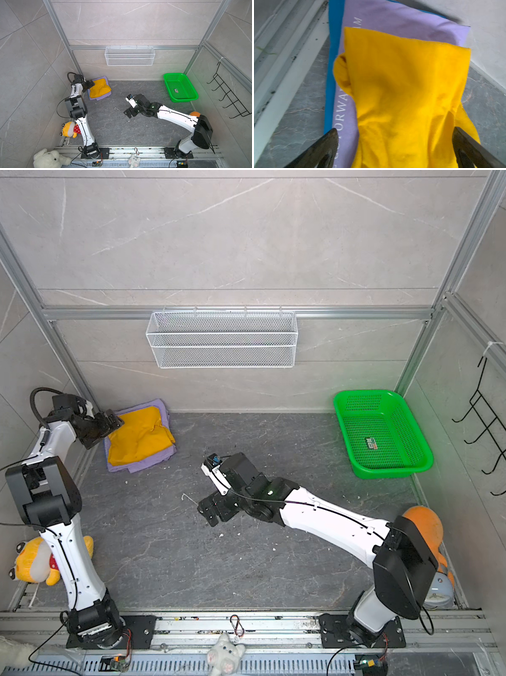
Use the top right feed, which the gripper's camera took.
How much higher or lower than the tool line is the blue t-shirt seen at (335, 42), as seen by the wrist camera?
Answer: The gripper's vertical error to the blue t-shirt seen at (335, 42), expressed in its own frame, is 5.2 centimetres up.
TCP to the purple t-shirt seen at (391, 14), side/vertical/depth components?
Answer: For the tool tip to get to the purple t-shirt seen at (391, 14), move it 0.6 centimetres to the left, 8.0 centimetres up and 11.1 centimetres forward.
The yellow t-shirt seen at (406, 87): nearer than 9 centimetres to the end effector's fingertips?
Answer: Yes
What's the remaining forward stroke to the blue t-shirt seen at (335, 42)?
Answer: Depth-wise, along the approach, the blue t-shirt seen at (335, 42) lies in front of the fingers by 7.9 centimetres.
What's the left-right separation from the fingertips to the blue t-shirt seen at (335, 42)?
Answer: The side-to-side move that centers the gripper on the blue t-shirt seen at (335, 42) is 7.4 centimetres to the left.
